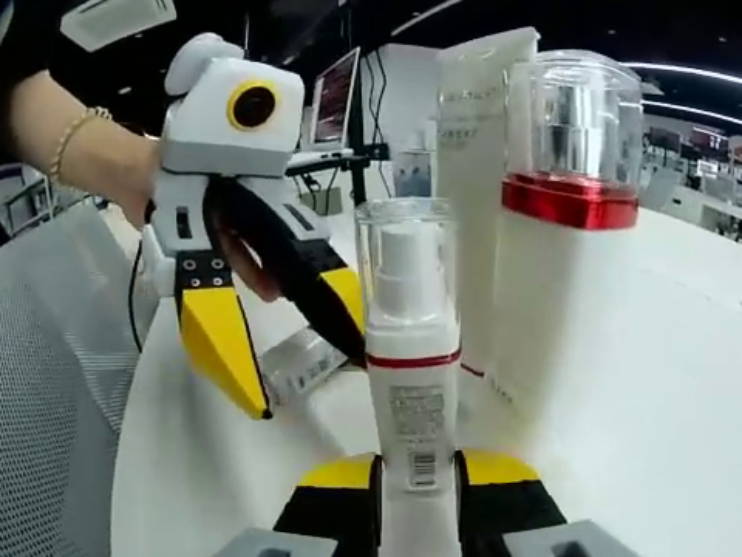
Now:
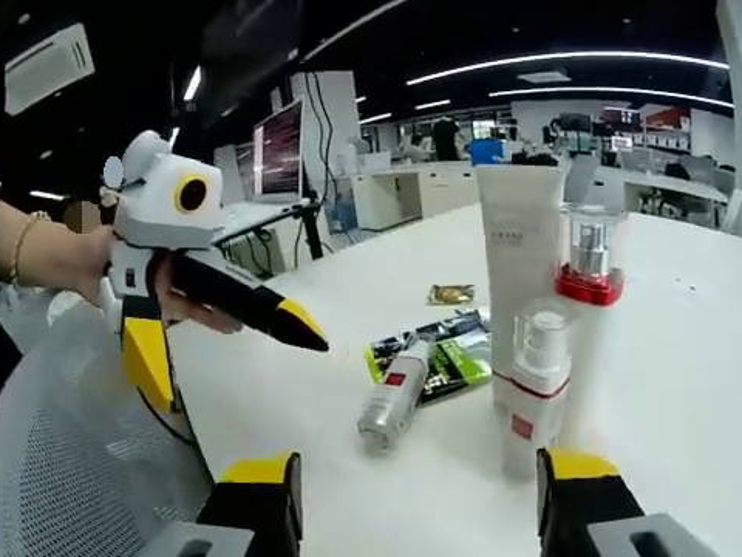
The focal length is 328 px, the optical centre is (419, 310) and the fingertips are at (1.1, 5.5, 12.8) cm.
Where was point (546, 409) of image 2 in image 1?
[428, 393]
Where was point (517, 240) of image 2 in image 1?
[468, 140]
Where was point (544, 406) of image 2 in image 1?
[416, 385]
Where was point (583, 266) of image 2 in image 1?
[552, 160]
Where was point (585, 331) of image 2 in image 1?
[549, 280]
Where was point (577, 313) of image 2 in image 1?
[527, 237]
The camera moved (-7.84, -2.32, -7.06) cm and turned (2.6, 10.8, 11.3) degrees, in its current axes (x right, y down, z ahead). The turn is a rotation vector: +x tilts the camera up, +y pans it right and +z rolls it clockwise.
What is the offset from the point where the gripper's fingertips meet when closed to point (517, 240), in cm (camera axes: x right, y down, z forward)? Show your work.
In image 1: (468, 140)
Lens distortion: noticeable, but triangulation still works here
Without the rotation = (468, 140) rotated by (-2.6, -10.8, -11.3) degrees = (374, 158)
Shift in x = 374 - 517 = -143 px
Pixels from centre = 374 - 419 = -45 px
Depth = (focal length * move right - pixels from centre * move ahead) / shift = (328 * (-7.84) - (-45) * (-7.06)) / (-143) = (-2571.52 - 317.7) / (-143) = -2889.22 / (-143) = 20.2 cm
Right of the camera ~ 6.3 cm
Down from the camera ~ -4.5 cm
From the fingertips = (right, down, depth) - fingertips = (6.3, -4.5, 20.2) - (1.1, 5.5, 12.8) = (5.2, -10.0, 7.4) cm
Between the fingers? no
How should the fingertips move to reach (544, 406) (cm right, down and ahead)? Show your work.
In image 1: (416, 385)
Lens distortion: small
Without the rotation = (416, 385) rotated by (-2.6, -10.8, -11.3) degrees = (370, 407)
Shift in x = 370 - 544 = -174 px
Pixels from centre = 370 - 419 = -49 px
Depth = (focal length * move right - pixels from centre * move ahead) / shift = (328 * (-7.84) - (-49) * (-7.06)) / (-174) = (-2571.52 - 345.94) / (-174) = -2917.46 / (-174) = 16.8 cm
Right of the camera ~ 7.0 cm
Down from the camera ~ 5.3 cm
From the fingertips = (right, down, depth) - fingertips = (7.0, 5.3, 16.8) - (1.1, 5.5, 12.8) = (5.9, -0.2, 4.0) cm
Between the fingers? no
